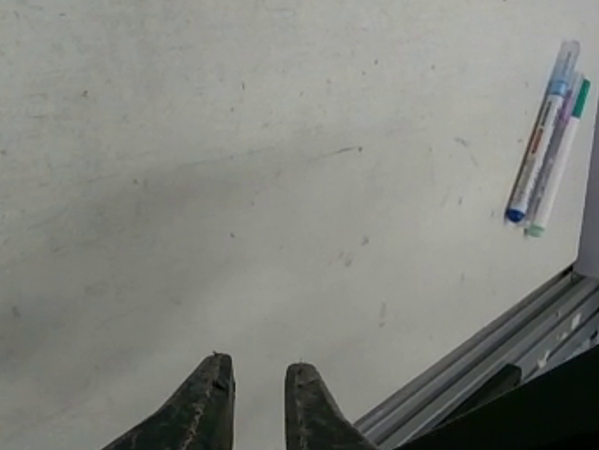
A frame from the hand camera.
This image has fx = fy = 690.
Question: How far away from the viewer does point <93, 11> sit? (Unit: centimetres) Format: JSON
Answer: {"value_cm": 21.9}

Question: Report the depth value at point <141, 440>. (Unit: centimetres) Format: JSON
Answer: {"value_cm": 9.4}

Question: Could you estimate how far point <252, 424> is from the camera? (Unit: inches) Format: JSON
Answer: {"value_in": 12.4}

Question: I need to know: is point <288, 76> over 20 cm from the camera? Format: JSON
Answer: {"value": true}

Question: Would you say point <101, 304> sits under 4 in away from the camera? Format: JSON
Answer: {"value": false}

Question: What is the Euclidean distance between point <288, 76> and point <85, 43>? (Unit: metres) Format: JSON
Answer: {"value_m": 0.097}

